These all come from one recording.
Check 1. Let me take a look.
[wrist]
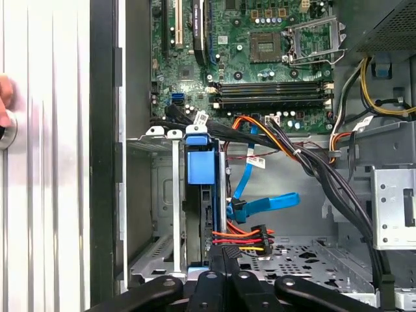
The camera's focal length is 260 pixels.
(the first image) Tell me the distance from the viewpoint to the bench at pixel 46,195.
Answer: 382 mm.
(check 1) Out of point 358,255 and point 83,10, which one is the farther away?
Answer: Point 83,10.
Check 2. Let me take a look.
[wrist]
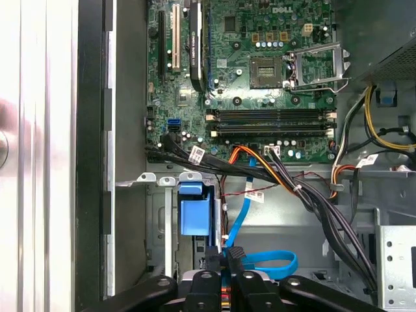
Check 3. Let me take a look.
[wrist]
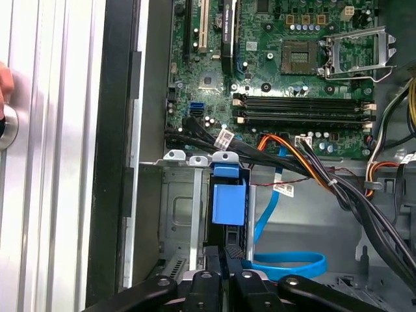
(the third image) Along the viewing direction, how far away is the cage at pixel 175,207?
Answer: 327 mm.
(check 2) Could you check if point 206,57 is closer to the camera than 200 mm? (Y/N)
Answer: N.
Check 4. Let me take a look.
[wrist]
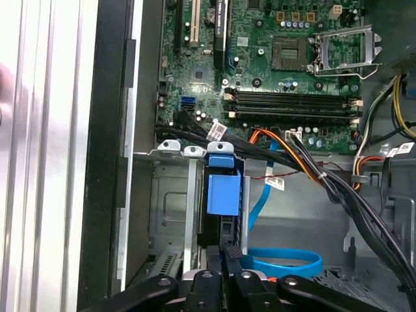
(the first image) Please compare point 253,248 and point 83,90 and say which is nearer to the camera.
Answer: Point 253,248.
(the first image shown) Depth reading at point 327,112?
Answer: 335 mm.
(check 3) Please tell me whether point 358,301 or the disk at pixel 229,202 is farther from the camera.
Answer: The disk at pixel 229,202.
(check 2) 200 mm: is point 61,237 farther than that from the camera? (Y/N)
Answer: Y.
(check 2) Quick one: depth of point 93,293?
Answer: 181 mm.
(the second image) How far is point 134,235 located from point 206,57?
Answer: 221 mm.
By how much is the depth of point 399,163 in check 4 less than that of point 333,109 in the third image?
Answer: 65 mm.
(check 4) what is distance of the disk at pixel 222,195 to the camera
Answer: 169 mm.
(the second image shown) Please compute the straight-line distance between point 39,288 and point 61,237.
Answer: 80 mm.
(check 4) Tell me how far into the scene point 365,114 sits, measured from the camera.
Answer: 314 mm.
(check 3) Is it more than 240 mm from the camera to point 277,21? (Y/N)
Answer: Y.
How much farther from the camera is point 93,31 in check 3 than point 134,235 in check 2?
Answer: 60 mm.
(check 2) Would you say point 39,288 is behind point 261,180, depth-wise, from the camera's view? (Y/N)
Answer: Y.
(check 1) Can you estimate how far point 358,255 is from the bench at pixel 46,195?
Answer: 424 mm.
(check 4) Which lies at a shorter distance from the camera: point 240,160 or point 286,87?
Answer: Point 240,160.
